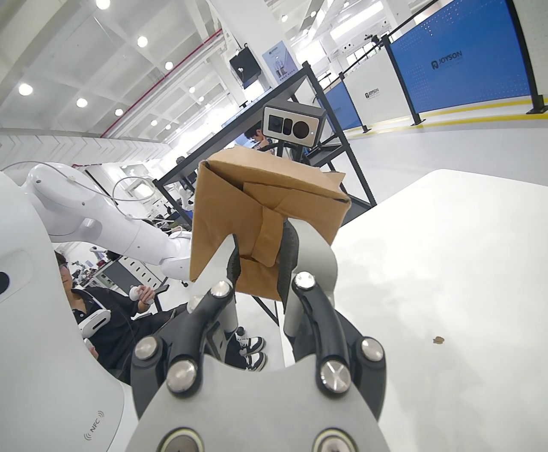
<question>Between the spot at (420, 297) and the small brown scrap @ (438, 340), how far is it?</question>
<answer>0.073 meters.</answer>
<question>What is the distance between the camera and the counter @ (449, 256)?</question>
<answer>0.359 meters.</answer>
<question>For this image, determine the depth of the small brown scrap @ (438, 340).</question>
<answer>0.277 meters.</answer>
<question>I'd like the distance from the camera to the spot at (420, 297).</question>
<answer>0.337 meters.</answer>
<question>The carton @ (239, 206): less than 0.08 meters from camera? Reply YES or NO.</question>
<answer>NO.</answer>
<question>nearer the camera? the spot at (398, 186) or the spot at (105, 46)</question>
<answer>The spot at (398, 186).</answer>
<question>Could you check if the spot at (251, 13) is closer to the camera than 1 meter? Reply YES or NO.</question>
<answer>NO.</answer>
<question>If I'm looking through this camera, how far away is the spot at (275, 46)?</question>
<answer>2.971 meters.</answer>
